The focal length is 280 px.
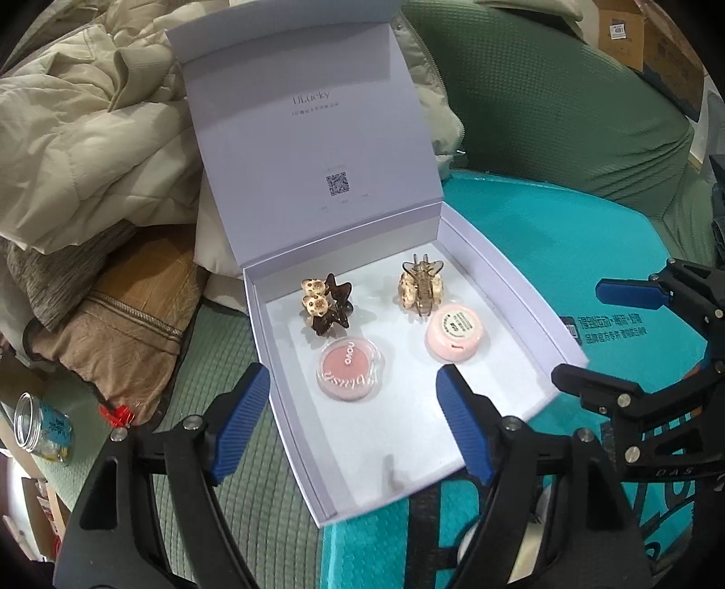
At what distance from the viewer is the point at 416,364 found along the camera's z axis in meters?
0.227

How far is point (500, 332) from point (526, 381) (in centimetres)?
5.4

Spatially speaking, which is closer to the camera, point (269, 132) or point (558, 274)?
point (269, 132)

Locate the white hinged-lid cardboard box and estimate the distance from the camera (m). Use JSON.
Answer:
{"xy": [400, 423], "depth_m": 0.198}

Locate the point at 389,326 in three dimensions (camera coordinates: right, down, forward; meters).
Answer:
(0.033, 0.033, 0.253)

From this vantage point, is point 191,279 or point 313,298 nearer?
point 313,298

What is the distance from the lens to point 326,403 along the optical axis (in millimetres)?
213

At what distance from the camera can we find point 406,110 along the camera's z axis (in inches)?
9.24

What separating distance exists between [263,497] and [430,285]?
0.234m

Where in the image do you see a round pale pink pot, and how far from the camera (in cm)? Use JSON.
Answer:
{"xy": [455, 339], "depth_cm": 21.3}

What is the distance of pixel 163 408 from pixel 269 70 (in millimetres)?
343

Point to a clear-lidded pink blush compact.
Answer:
(346, 371)

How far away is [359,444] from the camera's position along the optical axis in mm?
190

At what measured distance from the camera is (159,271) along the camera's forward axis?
24.2 centimetres

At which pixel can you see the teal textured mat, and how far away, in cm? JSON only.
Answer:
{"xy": [566, 253], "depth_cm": 29.6}

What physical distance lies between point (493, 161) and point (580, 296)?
299mm

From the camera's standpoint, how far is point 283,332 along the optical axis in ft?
0.849

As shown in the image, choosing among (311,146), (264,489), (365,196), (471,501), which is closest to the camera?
(471,501)

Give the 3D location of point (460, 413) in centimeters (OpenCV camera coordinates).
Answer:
(3.8, 4.4, 8.8)

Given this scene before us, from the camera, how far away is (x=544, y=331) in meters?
0.193

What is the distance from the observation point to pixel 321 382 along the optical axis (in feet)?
0.713
